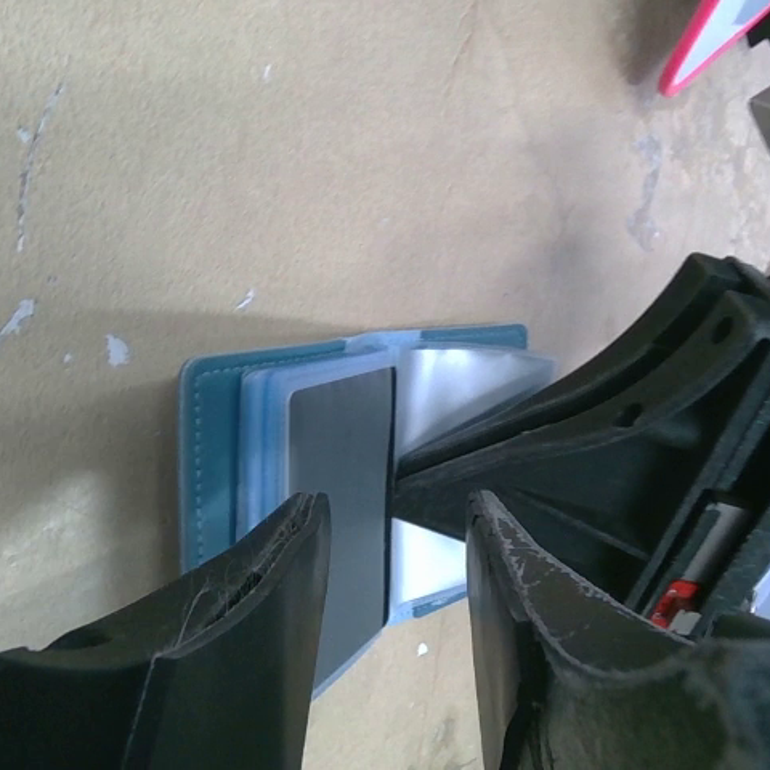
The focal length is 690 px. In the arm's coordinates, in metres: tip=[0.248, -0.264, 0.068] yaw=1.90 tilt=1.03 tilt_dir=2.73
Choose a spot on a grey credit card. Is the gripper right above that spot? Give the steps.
Grey credit card: at (339, 409)
Where the gripper would land: (294, 478)
Offset right in the picture ≈ 0.018 m
Offset up in the picture ≈ 0.014 m
Picture right, in the arm's axes = (cos(yaw), sin(yaw)) = (cos(1.90), sin(1.90)) = (-0.323, 0.946)
Picture up, in the arm's axes = (-sin(yaw), cos(yaw)) = (-0.946, -0.323)
Move = offset right * picture right + offset up * picture up = 0.018 * (-0.323, 0.946) + 0.014 * (-0.946, -0.323) = (-0.019, 0.013) m
Target = tip + move = (0.248, -0.264) + (-0.019, 0.013) = (0.229, -0.251) m
Length of the move = sqrt((-0.019)^2 + 0.013^2) = 0.023 m
Lined up (within 0.02 m)? 0.023 >= 0.02, so no
